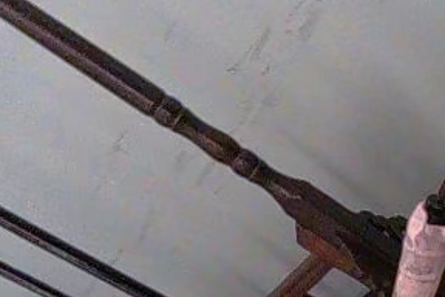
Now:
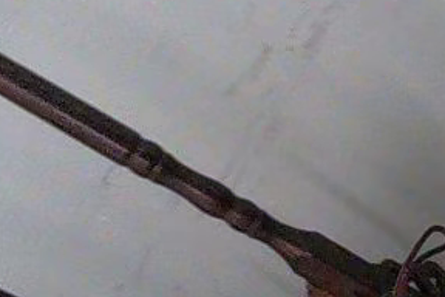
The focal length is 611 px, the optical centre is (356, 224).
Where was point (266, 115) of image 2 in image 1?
[263, 90]
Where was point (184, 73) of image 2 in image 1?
[193, 50]
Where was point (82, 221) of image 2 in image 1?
[92, 184]
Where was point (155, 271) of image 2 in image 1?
[155, 233]
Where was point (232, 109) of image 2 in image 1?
[234, 84]
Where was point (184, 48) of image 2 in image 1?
[195, 28]
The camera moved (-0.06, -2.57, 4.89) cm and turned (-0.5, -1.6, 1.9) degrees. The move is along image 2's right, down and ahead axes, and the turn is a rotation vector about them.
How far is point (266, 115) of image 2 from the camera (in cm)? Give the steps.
Same point in image 1: (263, 90)
Lens distortion: small
Without the rotation = (263, 90) rotated by (0.5, 1.6, -1.9) degrees = (276, 88)
Shift in y = 88 - 115 = -27 px
Pixels from centre = 88 - 224 = -136 px
Depth = (focal length * move down - pixels from centre * move ahead) / shift = (611 * (-2.57) - (-136) * 4.89) / (-27) = (-1570.27 - (-665.04)) / (-27) = -905.23 / (-27) = 33.5 cm
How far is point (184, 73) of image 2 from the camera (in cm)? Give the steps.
Same point in image 1: (193, 50)
Lens distortion: small
Without the rotation = (193, 50) rotated by (0.5, 1.6, -1.9) degrees = (205, 51)
Shift in y = 51 - 73 = -22 px
Pixels from centre = 51 - 224 = -173 px
Depth = (focal length * move down - pixels from centre * move ahead) / shift = (611 * (-2.57) - (-173) * 4.89) / (-22) = (-1570.27 - (-845.97)) / (-22) = -724.3 / (-22) = 32.9 cm
